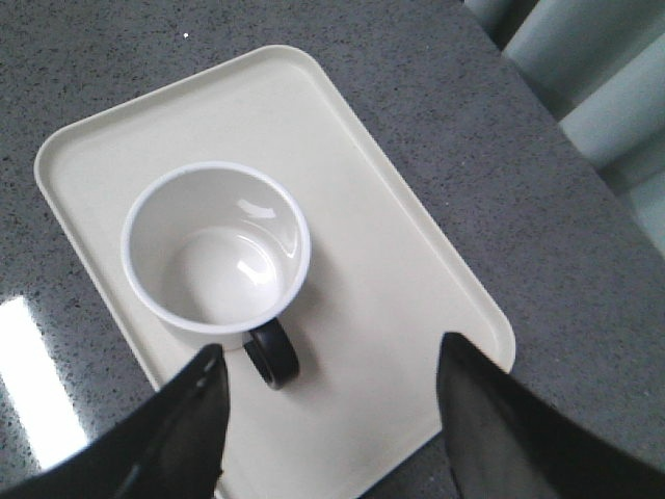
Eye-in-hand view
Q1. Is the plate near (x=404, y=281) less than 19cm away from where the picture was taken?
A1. No

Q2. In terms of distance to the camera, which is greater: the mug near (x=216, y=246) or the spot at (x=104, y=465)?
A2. mug near (x=216, y=246)

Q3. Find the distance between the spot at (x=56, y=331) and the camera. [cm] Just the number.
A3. 31.2

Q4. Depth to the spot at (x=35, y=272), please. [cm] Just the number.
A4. 32.2

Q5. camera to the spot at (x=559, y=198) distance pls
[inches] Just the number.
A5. 16.2

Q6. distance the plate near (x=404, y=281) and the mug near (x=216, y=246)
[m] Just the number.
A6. 0.132

